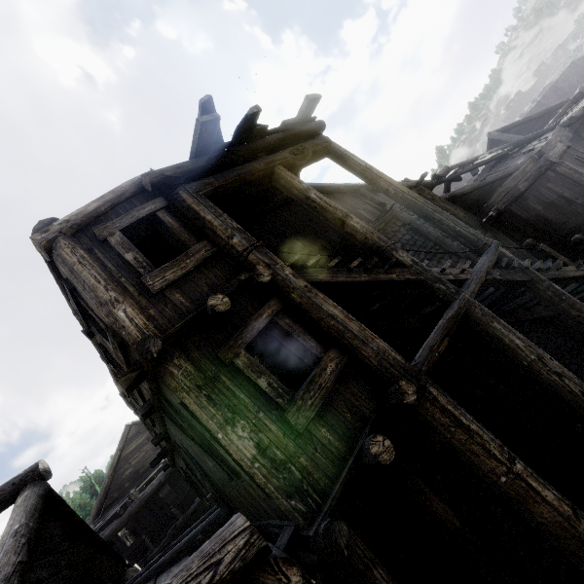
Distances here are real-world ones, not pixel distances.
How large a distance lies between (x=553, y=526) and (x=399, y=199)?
262 inches

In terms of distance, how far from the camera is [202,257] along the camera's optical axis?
5.17 meters

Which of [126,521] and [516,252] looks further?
[126,521]

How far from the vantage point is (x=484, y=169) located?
48.1 feet

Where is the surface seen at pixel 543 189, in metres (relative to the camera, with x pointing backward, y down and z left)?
(-12.52, -4.15, -10.16)

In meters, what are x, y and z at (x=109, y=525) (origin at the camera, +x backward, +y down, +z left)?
(-14.73, 11.06, 8.66)

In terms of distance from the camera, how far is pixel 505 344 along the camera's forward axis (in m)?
5.59

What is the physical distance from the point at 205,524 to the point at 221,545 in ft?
7.40

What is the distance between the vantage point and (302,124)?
309 inches

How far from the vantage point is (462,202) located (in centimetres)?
1492

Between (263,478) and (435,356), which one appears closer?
(263,478)

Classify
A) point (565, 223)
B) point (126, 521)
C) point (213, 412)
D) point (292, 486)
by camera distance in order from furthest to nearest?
point (126, 521) → point (565, 223) → point (213, 412) → point (292, 486)

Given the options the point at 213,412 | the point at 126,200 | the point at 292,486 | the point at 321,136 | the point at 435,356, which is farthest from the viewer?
the point at 321,136

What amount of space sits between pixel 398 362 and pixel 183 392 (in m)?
3.04

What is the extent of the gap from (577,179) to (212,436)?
1525 cm

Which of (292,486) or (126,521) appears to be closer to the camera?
(292,486)

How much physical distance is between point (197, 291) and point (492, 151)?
741 inches

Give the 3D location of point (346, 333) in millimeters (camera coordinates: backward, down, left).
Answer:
(-4748, 635, -825)

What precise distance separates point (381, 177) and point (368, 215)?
9.24 ft

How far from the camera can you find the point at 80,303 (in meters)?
5.29

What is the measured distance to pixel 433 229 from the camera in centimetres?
1111

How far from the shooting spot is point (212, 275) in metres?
5.13

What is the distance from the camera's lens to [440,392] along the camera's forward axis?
14.7 feet
